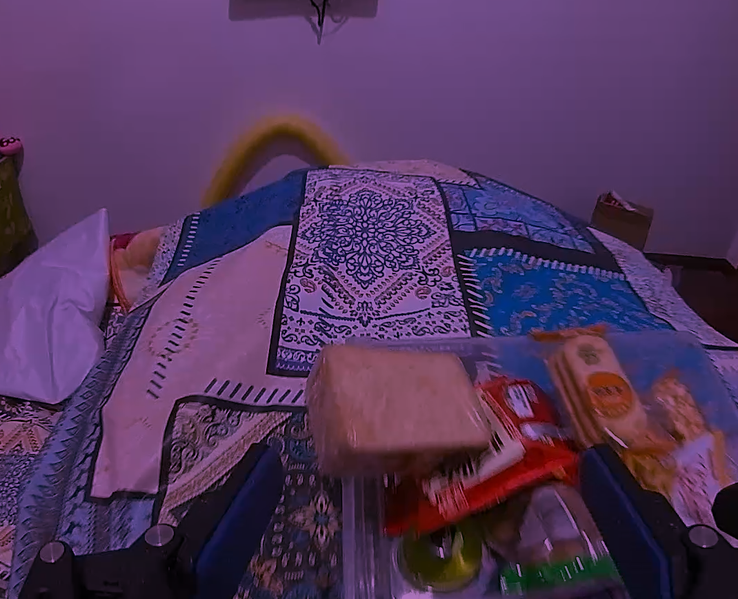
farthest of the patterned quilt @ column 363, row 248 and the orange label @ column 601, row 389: the patterned quilt
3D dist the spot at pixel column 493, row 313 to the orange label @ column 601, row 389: 16.1cm
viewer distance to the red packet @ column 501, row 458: 17.7cm
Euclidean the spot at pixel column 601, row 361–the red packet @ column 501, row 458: 9.0cm
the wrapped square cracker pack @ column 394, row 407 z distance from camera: 17.7cm
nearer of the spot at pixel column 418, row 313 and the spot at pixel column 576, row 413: the spot at pixel column 576, row 413
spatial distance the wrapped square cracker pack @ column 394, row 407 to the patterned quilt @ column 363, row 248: 26.7cm
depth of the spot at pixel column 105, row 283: 62.5cm
